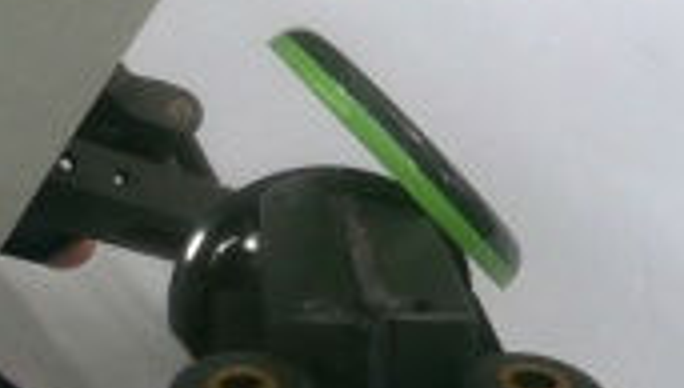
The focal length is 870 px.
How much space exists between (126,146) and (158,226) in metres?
0.018

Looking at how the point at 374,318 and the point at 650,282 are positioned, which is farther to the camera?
the point at 650,282

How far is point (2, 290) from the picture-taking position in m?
0.237

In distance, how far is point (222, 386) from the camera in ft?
0.270

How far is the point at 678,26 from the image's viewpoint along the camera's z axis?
27.2 centimetres

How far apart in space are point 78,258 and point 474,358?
0.104 m

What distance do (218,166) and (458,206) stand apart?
15.4 cm

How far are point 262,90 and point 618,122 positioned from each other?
10.5 centimetres

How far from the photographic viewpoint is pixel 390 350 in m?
0.092

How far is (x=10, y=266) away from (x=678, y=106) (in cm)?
19.5

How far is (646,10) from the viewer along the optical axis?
0.908 ft

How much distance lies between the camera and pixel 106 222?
14.8cm

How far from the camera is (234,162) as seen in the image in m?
0.258

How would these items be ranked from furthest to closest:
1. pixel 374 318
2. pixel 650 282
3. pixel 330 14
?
pixel 330 14 > pixel 650 282 > pixel 374 318

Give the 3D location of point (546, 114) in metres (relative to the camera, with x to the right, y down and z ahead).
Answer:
(0.058, -0.023, 0.258)

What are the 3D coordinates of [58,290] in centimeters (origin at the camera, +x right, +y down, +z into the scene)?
(-8.0, 2.7, 23.5)

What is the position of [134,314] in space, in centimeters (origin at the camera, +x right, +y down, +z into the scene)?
(-5.7, 3.3, 23.1)

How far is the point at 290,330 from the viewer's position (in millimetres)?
92

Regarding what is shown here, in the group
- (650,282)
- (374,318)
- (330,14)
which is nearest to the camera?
(374,318)

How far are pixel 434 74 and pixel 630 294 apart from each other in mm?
88

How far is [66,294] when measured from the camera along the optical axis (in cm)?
23.5
